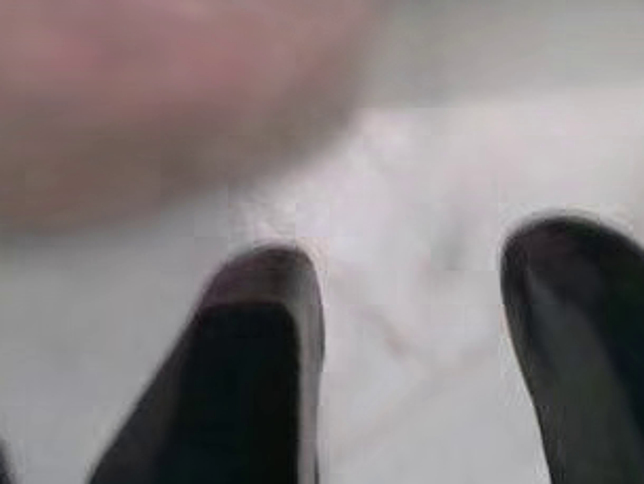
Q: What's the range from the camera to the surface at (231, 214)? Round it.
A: 66 cm
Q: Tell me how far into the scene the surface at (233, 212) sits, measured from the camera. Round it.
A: 66 cm
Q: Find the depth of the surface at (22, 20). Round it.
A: 38 cm
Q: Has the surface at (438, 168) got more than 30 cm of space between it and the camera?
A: yes
